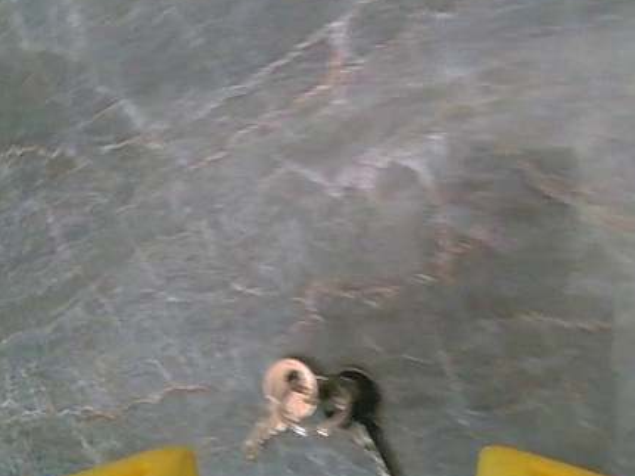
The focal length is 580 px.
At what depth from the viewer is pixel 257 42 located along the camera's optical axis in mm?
132

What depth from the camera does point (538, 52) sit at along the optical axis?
0.12 meters

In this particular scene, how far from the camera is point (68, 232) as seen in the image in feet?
0.49

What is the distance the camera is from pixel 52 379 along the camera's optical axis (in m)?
0.16

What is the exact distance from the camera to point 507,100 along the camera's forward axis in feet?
0.38

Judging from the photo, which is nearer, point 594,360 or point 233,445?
point 594,360

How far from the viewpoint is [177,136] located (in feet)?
0.46

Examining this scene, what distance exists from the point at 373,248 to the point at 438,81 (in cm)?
3.8

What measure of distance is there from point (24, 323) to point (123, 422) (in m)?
0.04

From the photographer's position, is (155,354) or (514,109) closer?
(514,109)

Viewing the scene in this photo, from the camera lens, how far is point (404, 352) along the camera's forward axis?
12.7 centimetres

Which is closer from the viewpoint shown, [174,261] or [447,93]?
[447,93]

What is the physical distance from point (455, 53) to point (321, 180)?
0.04 m

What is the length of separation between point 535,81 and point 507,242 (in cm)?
3.3

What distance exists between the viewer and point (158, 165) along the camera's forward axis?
0.465 feet

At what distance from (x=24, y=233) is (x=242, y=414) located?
76mm

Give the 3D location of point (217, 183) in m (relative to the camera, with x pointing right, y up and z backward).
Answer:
(-0.024, 0.013, -0.137)

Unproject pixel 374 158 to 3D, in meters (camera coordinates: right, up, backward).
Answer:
(0.013, 0.017, -0.126)

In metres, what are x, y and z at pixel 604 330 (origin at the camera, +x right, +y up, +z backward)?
(0.058, -0.019, -0.114)

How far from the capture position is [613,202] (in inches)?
4.42

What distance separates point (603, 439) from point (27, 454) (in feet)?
0.49
